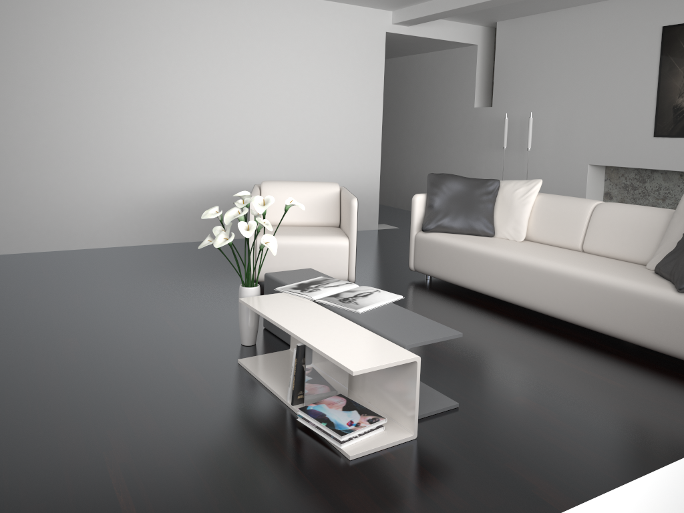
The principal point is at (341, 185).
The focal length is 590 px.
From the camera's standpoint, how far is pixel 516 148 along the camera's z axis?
270 inches

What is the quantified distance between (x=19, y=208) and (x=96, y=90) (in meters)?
1.19

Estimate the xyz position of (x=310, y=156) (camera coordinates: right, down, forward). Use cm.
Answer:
(-33, -31, 632)

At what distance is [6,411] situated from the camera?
2.27 meters

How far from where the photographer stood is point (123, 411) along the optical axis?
2297mm

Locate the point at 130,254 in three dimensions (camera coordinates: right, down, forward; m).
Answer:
(-1.83, 0.60, 5.08)

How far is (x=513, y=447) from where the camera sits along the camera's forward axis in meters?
2.13

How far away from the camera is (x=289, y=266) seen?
4.07 meters

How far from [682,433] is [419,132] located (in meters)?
6.38

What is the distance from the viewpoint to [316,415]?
222 centimetres

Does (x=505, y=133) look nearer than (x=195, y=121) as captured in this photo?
No

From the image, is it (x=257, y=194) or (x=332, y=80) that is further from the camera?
(x=332, y=80)

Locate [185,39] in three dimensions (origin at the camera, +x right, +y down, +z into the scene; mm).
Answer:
(-1471, -1373, 5524)

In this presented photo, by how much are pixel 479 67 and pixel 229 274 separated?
448 centimetres

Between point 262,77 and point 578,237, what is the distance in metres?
3.43

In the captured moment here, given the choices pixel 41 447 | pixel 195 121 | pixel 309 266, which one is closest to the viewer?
pixel 41 447

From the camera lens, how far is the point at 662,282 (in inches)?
123

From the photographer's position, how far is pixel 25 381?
100 inches

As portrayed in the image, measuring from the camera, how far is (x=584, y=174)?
607 cm

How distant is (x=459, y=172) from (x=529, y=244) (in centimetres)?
360

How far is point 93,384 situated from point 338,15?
4.77 meters

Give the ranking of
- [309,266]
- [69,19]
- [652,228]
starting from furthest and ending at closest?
1. [69,19]
2. [309,266]
3. [652,228]

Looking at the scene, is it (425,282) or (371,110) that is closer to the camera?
(425,282)
